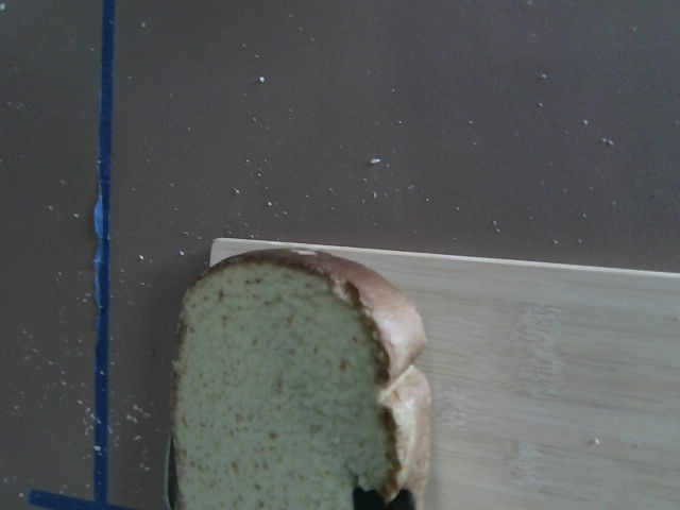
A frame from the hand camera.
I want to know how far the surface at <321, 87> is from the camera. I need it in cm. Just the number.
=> 26.0
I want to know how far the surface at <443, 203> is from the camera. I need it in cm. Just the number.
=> 23.7
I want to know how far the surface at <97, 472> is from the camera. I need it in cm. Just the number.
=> 29.9
